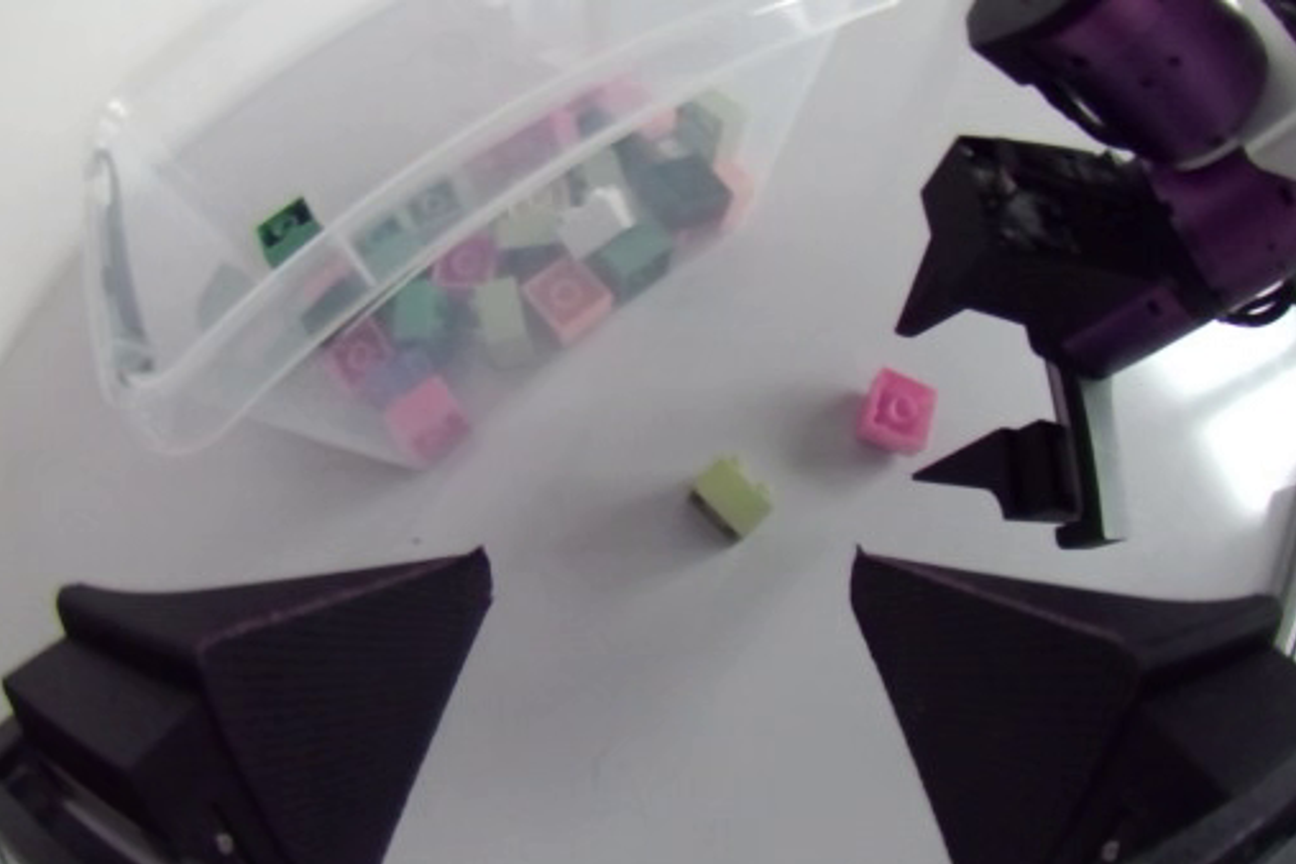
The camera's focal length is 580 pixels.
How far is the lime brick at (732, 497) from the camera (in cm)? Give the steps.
Real span ≈ 3.2 cm
Opposite edges: (704, 469), (758, 523)
Span in the image = √((758 − 704)² + (523 − 469)²) = 76 px
Distance = focal length × real span / span in the image = 580 × 3.2 / 76 = 24.4 cm
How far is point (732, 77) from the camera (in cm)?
16.6
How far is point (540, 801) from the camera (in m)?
0.217
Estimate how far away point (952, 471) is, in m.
0.205
